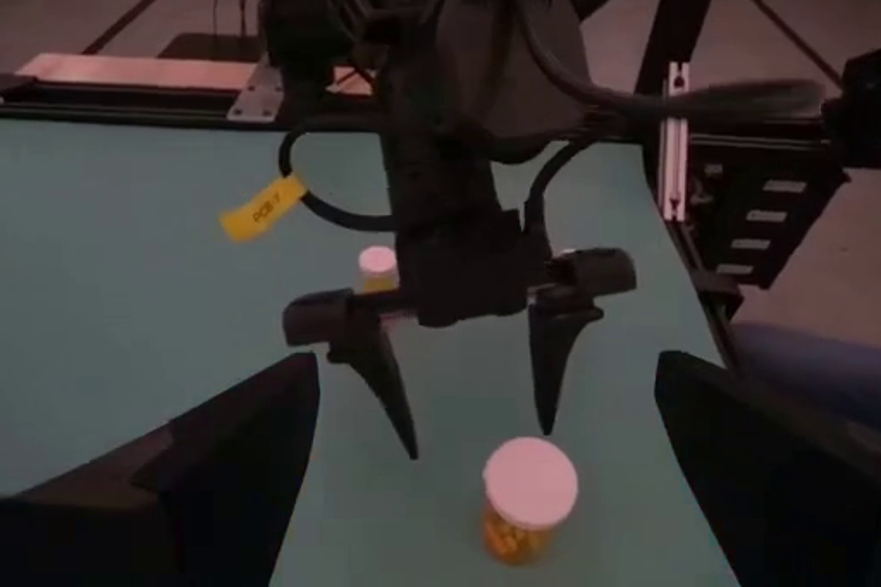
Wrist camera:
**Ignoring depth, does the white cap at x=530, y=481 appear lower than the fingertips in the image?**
yes

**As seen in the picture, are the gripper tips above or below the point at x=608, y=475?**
above

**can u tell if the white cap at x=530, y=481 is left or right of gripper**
right

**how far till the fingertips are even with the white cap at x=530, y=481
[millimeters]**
124mm

